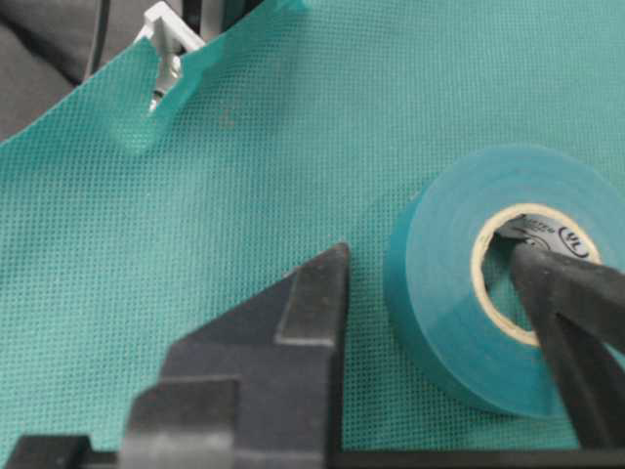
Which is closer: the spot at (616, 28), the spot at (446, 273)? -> spot at (446, 273)
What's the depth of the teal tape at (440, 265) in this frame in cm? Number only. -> 15.5
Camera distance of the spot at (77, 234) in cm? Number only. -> 15.8
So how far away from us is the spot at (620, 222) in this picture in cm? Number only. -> 16.9
